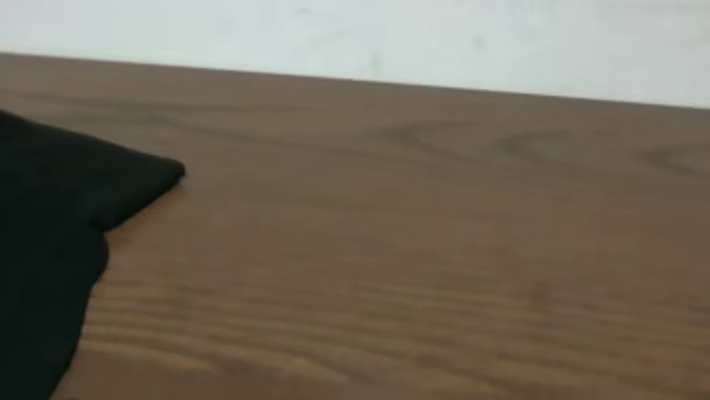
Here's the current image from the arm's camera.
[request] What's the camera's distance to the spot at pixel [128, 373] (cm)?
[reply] Approximately 32.9 cm.
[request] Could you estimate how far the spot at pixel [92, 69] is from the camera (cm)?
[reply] Roughly 62.9 cm.
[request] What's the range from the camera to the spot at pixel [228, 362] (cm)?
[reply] Close to 33.5 cm.
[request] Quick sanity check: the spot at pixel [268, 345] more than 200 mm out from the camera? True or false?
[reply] true
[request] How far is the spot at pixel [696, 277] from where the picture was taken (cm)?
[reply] Maybe 39.0 cm.
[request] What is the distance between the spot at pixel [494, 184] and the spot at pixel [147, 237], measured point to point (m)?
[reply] My estimate is 0.227 m.
